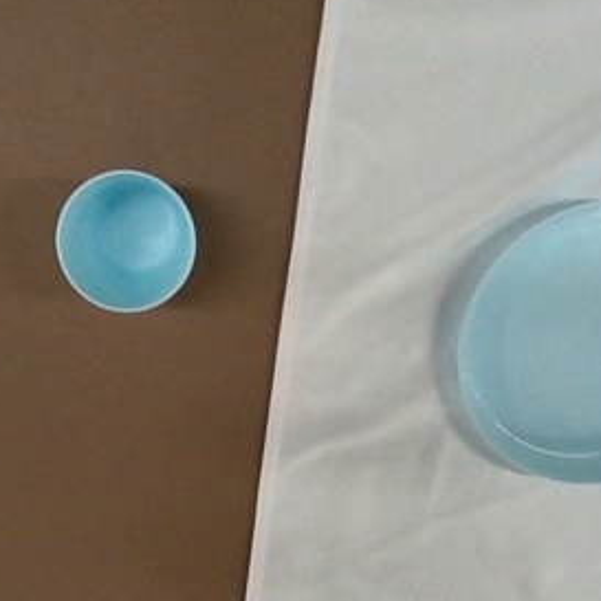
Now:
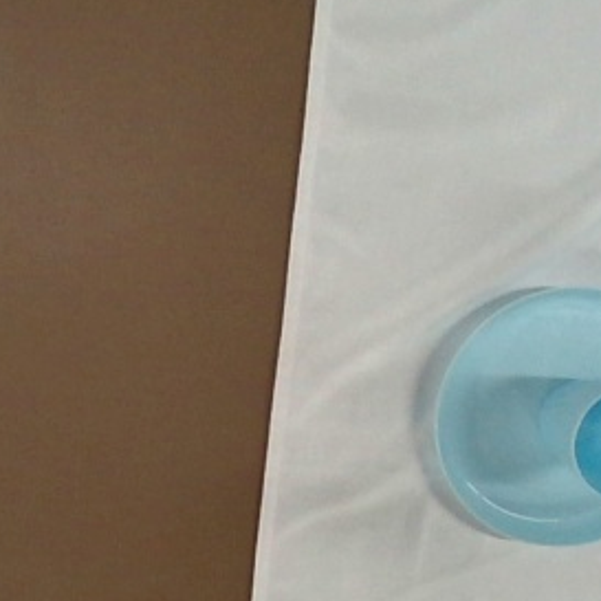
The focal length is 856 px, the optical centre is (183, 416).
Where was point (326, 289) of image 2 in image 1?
[343, 199]
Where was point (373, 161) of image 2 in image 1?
[400, 52]
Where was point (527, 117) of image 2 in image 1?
[578, 1]
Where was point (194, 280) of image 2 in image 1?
[196, 187]
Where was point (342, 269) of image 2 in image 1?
[361, 176]
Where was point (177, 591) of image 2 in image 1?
[173, 525]
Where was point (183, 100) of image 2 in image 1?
out of view
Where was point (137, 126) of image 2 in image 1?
[133, 7]
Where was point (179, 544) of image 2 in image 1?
[176, 477]
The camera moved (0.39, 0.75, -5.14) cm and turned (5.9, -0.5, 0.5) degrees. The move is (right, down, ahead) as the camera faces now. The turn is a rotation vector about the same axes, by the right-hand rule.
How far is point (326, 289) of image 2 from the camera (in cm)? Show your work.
Match in image 1: (343, 199)
Lens distortion: small
Without the rotation = (343, 199) rotated by (-5.9, 0.5, -0.5) degrees = (346, 289)
Disparity in x = 346 − 326 = 20 px
Pixels from centre = 346 − 183 = 163 px
Depth = (focal length × move right − pixels from centre × move ahead) ÷ disparity = (856 × 0.39 − 163 × (-5.14)) ÷ 20 = (333.84 − (-837.82)) ÷ 20 = 1171.66 ÷ 20 = 58.6 cm
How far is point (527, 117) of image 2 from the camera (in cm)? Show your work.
Match in image 1: (578, 1)
Lens distortion: small
Without the rotation = (578, 1) rotated by (-5.9, 0.5, -0.5) degrees = (567, 100)
Disparity in x = 567 − 527 = 40 px
Pixels from centre = 567 − 183 = 384 px
Depth = (focal length × move right − pixels from centre × move ahead) ÷ disparity = (856 × 0.39 − 384 × (-5.14)) ÷ 40 = (333.84 − (-1973.76)) ÷ 40 = 2307.6 ÷ 40 = 57.7 cm
